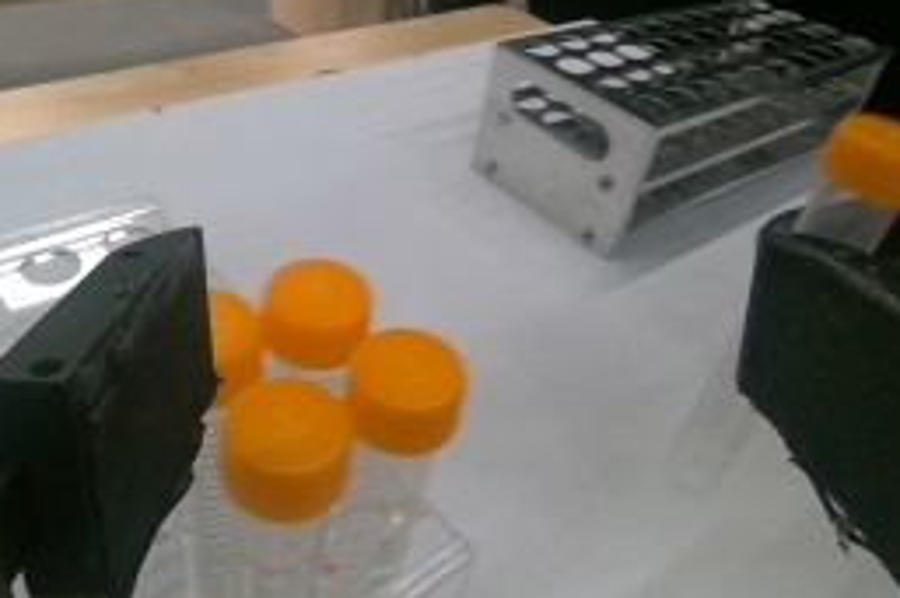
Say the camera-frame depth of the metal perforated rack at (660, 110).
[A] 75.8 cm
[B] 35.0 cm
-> B
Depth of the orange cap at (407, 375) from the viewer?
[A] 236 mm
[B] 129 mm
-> B
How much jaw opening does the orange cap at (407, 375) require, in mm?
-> 19 mm
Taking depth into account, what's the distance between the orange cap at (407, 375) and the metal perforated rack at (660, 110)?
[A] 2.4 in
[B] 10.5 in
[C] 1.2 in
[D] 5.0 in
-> B
